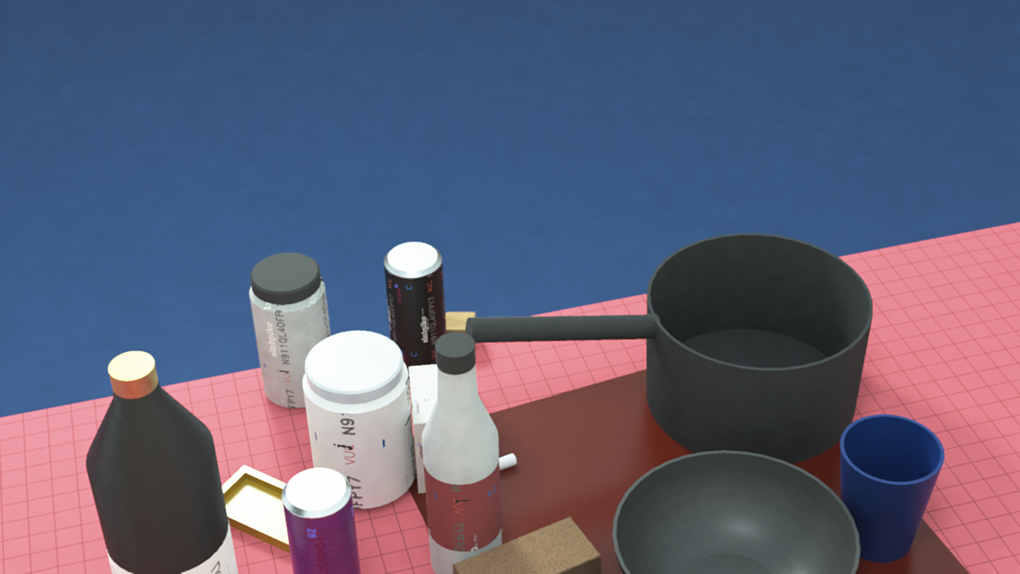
Q: camera to the bottle at [460, 461] distance pls
I need it in m. Round it. Leave out the unit.
A: 1.2
Q: Which sits further from the lens, the surface at [217, 499] or the can at [415, 301]?
A: can at [415, 301]
Q: Give me the depth of the jar at [287, 322]. I need it in m. Round it. Leave out the unit.
A: 1.4
Q: How far back from the lens is the surface at [786, 351], in m? Round it. Leave out the unit.
A: 1.5
Q: What's the range from the camera to the surface at [344, 519], in m? Round it. Leave out the unit.
A: 1.2
Q: Which is nearer to the camera, would you say: the surface at [779, 308] or the surface at [100, 567]?
A: surface at [100, 567]
Q: Say the depth of the surface at [56, 480]. I need it in m. Round it. Leave out the unit.
A: 1.4
Q: Length of the straight line joining the surface at [344, 519] and the bottle at [460, 461], in m? Round it. Leave out the unit.
A: 0.1
